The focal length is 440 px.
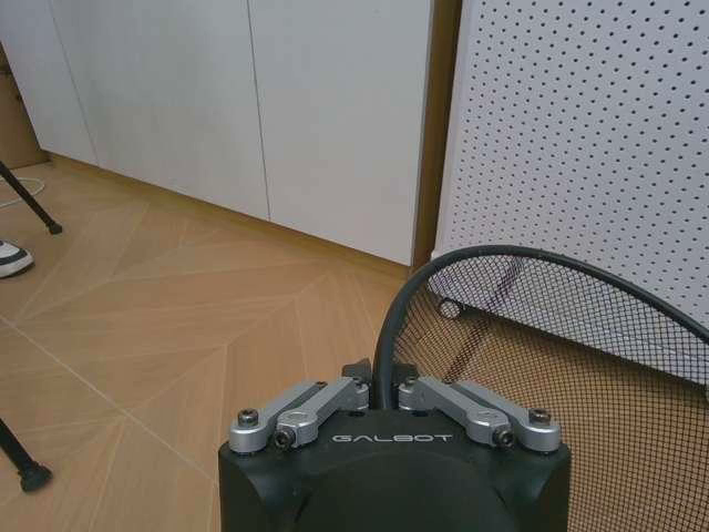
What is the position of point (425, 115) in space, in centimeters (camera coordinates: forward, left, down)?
(75.8, -12.1, -27.1)

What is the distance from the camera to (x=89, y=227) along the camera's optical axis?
49.52 inches

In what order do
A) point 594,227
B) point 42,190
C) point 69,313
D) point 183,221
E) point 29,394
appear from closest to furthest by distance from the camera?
point 594,227
point 29,394
point 69,313
point 183,221
point 42,190

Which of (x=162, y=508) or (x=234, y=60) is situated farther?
(x=234, y=60)

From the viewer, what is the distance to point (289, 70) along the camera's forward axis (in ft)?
2.86

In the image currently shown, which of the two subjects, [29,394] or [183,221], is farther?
[183,221]

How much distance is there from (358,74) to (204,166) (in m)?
0.56

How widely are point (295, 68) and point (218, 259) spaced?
0.49 m

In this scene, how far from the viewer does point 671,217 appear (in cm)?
58.8

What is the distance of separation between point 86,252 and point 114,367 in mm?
506

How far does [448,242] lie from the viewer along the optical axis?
2.639 ft

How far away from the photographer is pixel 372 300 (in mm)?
943

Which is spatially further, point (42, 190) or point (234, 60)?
point (42, 190)

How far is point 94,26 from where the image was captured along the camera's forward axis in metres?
1.16

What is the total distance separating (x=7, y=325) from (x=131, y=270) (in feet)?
0.87

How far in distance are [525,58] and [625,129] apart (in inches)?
6.53

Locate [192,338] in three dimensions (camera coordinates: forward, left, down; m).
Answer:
(0.834, 0.317, 0.131)

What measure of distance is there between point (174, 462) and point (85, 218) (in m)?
1.00

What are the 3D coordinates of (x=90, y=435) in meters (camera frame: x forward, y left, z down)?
(0.642, 0.399, 0.246)

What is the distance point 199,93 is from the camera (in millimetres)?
1046

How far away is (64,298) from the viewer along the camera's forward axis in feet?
3.10

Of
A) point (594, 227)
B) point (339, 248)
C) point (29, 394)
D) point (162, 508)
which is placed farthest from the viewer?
point (339, 248)

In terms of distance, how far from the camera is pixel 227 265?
1070 millimetres
